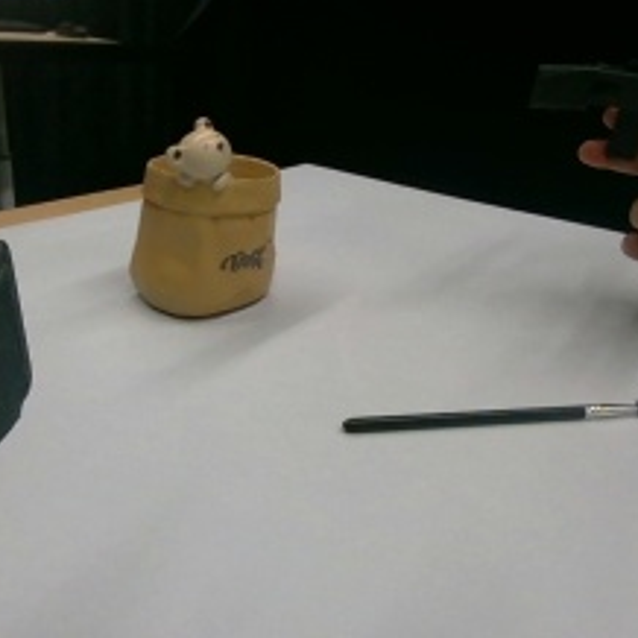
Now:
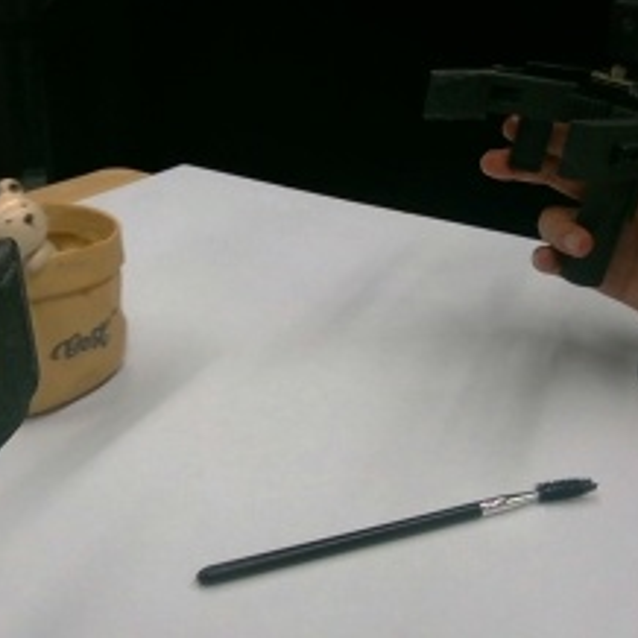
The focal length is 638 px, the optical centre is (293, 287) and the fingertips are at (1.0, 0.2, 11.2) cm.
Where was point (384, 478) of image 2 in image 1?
[492, 391]
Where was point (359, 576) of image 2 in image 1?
[477, 443]
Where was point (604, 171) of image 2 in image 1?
out of view
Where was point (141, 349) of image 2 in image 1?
[281, 286]
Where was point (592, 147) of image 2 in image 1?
out of view
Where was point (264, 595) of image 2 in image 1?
[397, 445]
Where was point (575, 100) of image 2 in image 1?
out of view
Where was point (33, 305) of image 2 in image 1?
[211, 222]
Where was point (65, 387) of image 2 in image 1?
[226, 297]
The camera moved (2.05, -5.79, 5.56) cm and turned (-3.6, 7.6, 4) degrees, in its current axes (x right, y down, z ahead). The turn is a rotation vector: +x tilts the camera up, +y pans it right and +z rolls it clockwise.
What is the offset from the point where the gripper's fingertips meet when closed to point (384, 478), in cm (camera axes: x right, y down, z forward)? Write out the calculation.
Same point in image 1: (492, 391)
Lens distortion: small
Corrected for the turn = (492, 391) rotated by (3.6, -7.6, -4) degrees = (406, 337)
Disparity in y = 337 − 478 = -141 px
Pixels from centre = 337 − 287 = 50 px
Depth = (focal length × move down − pixels from centre × move ahead) / disparity = (638 × (-5.79) − 50 × 5.56) / (-141) = (-3694.02 − 278) / (-141) = -3972.02 / (-141) = 28.2 cm
Right of the camera = (x − centre x) × depth / focal length = (384 − 293) × 28.2 / 638 = 4.0 cm
Down from the camera = (y − centre y) × depth / focal length = (478 − 287) × 28.2 / 638 = 8.4 cm
Offset = (right, down, depth) − fingertips = (4.0, 8.4, 28.2) − (1.0, 0.2, 11.2) = (3.0, 8.2, 17.0) cm
Is that point where the fingertips would close? no
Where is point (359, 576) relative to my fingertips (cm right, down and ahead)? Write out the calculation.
Same point in image 1: (477, 443)
Lens distortion: small
Corrected for the turn = (477, 443) rotated by (3.6, -7.6, -4) degrees = (395, 387)
Disparity in y = 387 − 576 = -189 px
Pixels from centre = 387 − 287 = 100 px
Depth = (focal length × move down − pixels from centre × move ahead) / disparity = (638 × (-5.79) − 100 × 5.56) / (-189) = (-3694.02 − 556) / (-189) = -4250.02 / (-189) = 22.5 cm
Right of the camera = (x − centre x) × depth / focal length = (359 − 293) × 22.5 / 638 = 2.3 cm
Down from the camera = (y − centre y) × depth / focal length = (576 − 287) × 22.5 / 638 = 10.2 cm
Offset = (right, down, depth) − fingertips = (2.3, 10.2, 22.5) − (1.0, 0.2, 11.2) = (1.3, 10.0, 11.3) cm
Is that point where the fingertips would close? no
